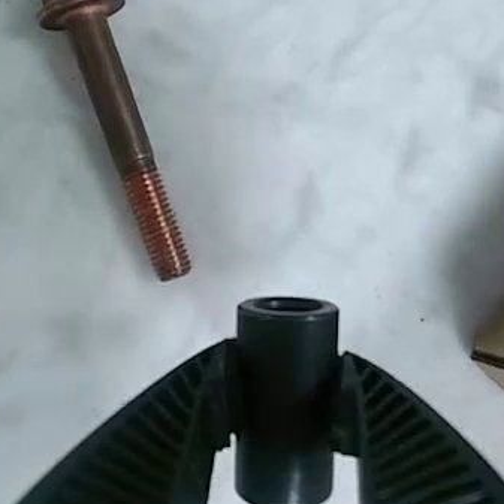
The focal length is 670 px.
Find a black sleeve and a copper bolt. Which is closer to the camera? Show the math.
Black sleeve: pixel (286, 413), depth: about 12.0 cm
Copper bolt: pixel (115, 112), depth: about 15.5 cm
Comparison: 12.0 < 15.5
Answer: black sleeve
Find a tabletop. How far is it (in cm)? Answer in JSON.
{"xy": [443, 99], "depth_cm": 17.9}
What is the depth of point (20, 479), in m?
0.158
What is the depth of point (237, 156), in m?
0.168
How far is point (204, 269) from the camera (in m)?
0.166
